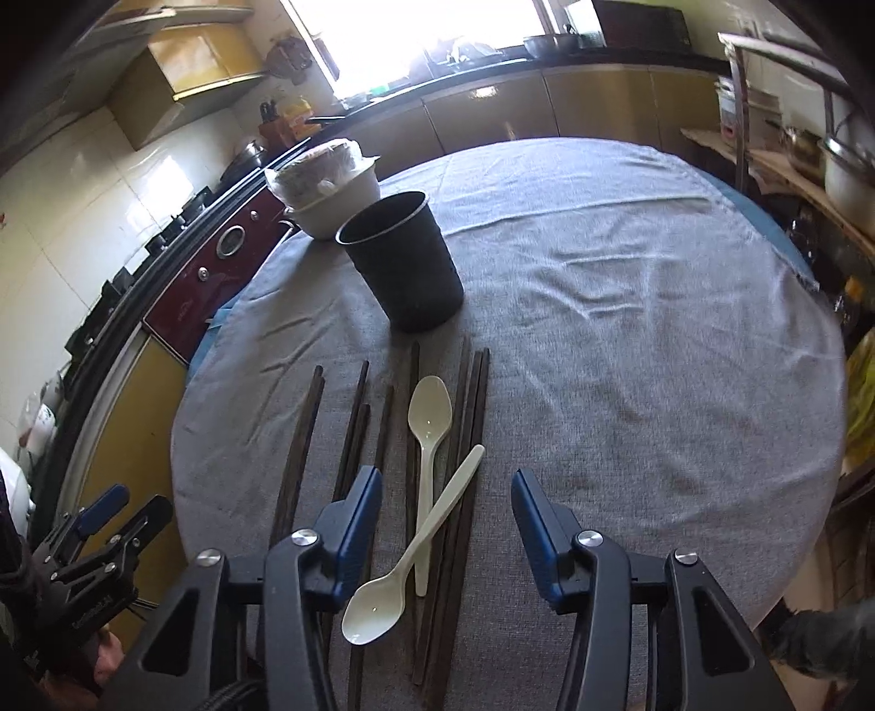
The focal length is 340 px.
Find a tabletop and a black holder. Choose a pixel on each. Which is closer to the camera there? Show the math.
Tabletop: at (656, 383), depth ≈ 19.1 cm
Black holder: at (404, 262), depth ≈ 23.9 cm
Depths: 19.1 < 23.9
Answer: tabletop
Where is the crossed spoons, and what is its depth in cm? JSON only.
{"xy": [430, 437], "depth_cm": 22.1}
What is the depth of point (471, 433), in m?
0.219
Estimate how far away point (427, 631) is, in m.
0.153
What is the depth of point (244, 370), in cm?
38.2
